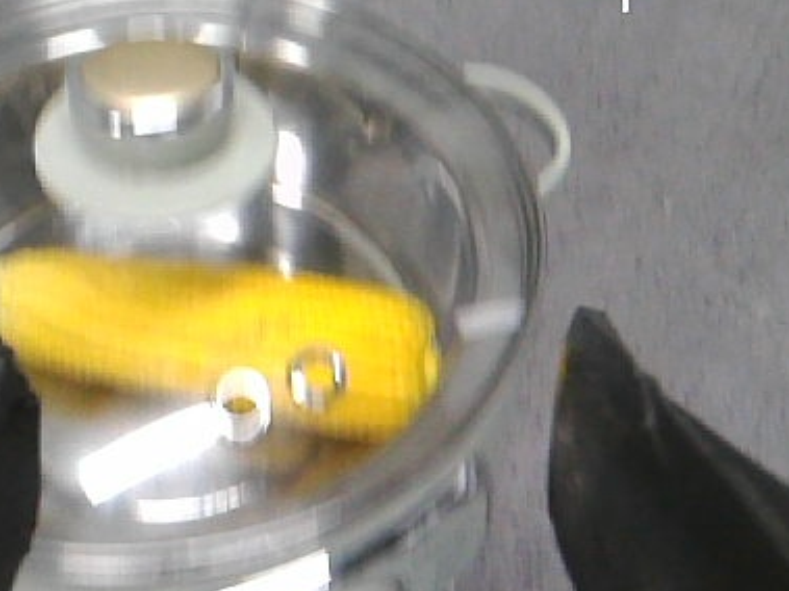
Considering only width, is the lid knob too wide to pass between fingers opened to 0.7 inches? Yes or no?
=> yes
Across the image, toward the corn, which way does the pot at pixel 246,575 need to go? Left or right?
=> left
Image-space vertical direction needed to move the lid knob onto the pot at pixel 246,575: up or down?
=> down
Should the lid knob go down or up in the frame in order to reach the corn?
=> down
